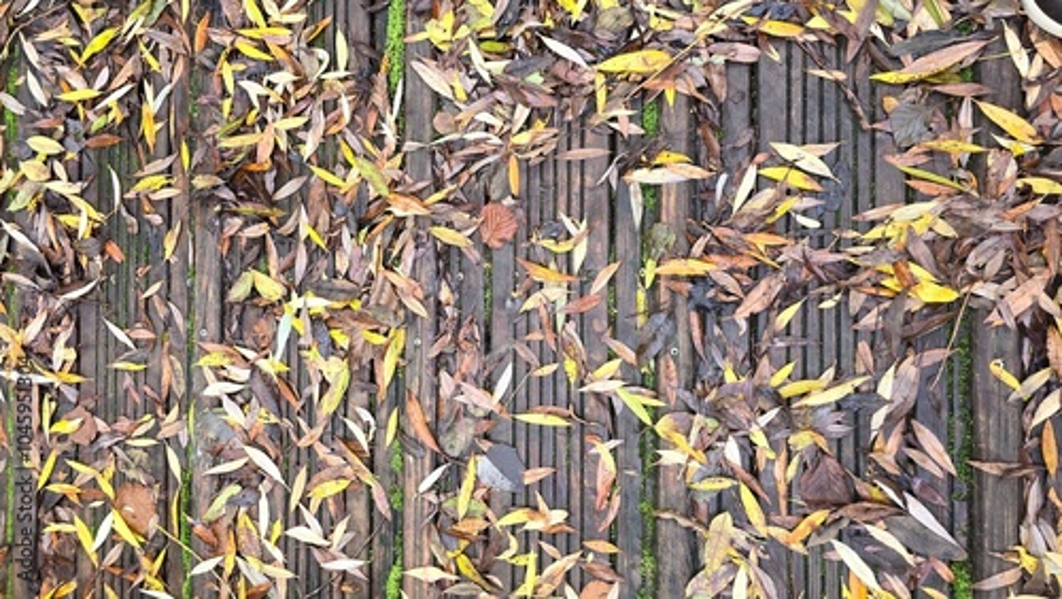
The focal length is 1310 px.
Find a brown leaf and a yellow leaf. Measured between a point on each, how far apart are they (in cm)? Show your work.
Brown leaf: at (419, 423), depth ≈ 92.5 cm
Yellow leaf: at (831, 394), depth ≈ 87.2 cm
Difference across the image ≈ 27.9 cm
Depth difference = 92.5 - 87.2 = 5.3 cm
Straight-line distance = √(difference across the image² + depth difference²) = √(27.9² + 5.3²) = 28.4 cm
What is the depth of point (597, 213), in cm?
90.8
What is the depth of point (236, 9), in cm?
95.3
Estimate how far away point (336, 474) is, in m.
0.937
